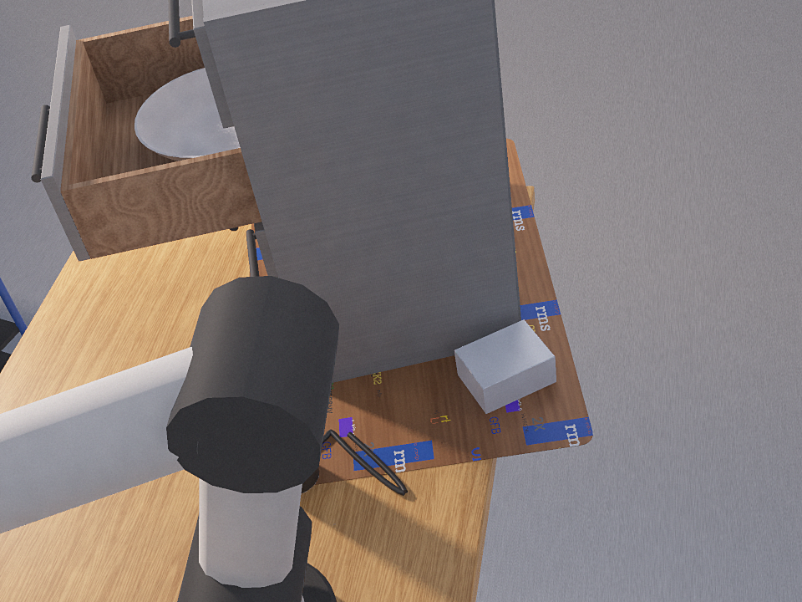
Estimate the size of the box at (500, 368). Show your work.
True size: about 10.0 cm
Endpoints: (465, 384), (546, 347)
Apparent size = sqrt((546 - 465)^2 + (384 - 347)^2) = 89 px
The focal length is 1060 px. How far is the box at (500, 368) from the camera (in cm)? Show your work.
Distance from the camera = focal length * true size / apparent size = 1060 * 10.0 / 89 = 119.1 cm
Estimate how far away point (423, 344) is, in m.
1.23
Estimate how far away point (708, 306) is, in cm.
243.5
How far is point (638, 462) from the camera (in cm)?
215.0
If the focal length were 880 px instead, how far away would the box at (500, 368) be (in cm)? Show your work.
Distance from the camera = focal length * true size / apparent size = 880 * 10.0 / 89 = 98.9 cm
